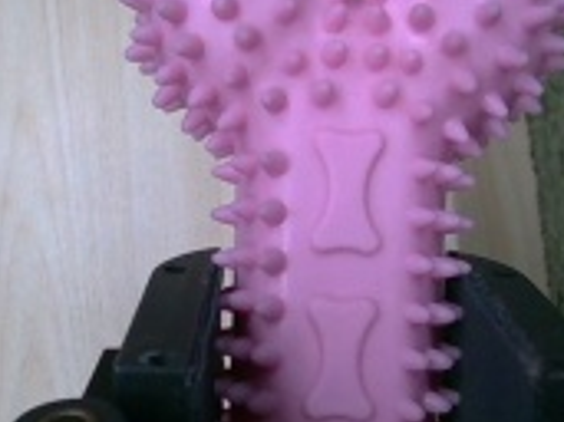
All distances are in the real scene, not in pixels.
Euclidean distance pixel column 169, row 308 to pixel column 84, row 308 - 16.5 cm
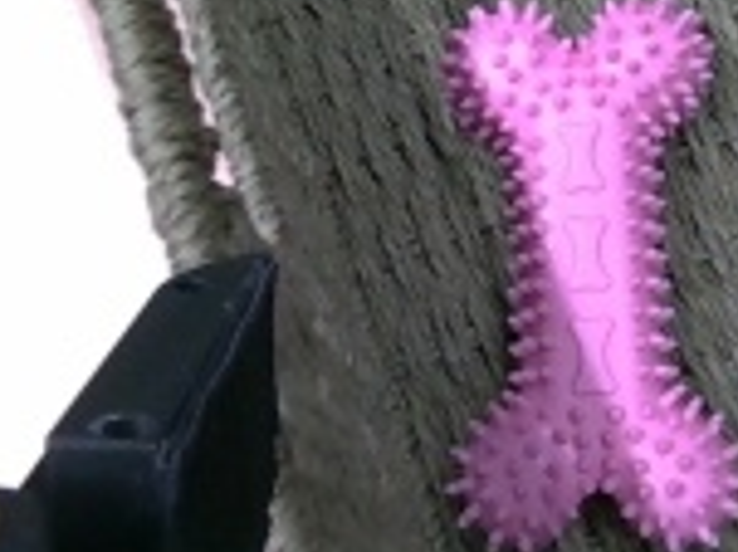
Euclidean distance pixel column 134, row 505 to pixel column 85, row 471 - 0.4 cm
